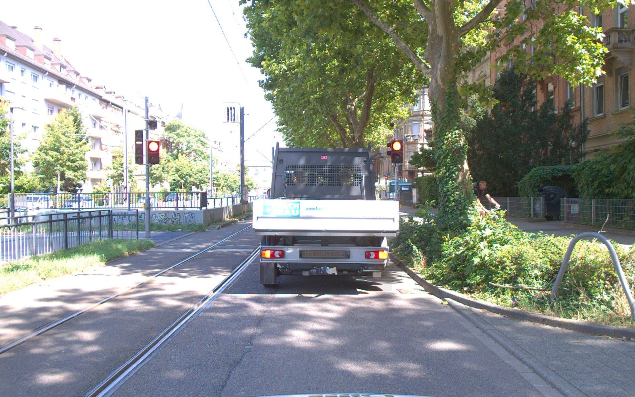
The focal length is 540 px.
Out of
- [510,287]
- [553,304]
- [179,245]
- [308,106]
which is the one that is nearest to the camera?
[553,304]

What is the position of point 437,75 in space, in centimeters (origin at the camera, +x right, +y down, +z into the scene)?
(282, -277, 1256)

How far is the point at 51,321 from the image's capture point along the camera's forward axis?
642cm

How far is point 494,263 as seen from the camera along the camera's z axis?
7.68 m

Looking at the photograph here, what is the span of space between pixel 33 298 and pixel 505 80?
25.9m

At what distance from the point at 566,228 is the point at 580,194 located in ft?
6.76

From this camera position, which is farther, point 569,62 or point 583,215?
point 583,215

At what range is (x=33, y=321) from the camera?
6495mm

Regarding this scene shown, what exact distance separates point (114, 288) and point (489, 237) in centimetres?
603

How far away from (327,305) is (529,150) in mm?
21414

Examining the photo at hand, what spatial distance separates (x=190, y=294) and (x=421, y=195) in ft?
118

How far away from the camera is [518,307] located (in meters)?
6.69

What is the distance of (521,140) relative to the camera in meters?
26.3

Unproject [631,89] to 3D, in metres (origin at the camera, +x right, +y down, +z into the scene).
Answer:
(14.97, -4.96, 25.32)

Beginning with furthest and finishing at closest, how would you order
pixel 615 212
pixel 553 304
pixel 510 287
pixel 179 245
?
pixel 615 212 → pixel 179 245 → pixel 510 287 → pixel 553 304

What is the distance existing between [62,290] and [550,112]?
88.8 ft

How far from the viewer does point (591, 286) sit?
21.2ft

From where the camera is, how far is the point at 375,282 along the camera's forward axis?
27.7ft

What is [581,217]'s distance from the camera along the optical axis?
60.4 ft

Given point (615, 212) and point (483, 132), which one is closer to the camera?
point (615, 212)

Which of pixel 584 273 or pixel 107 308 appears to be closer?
pixel 584 273

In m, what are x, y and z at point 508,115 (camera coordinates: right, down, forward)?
(10.34, -4.25, 28.80)

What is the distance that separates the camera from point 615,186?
1600 cm
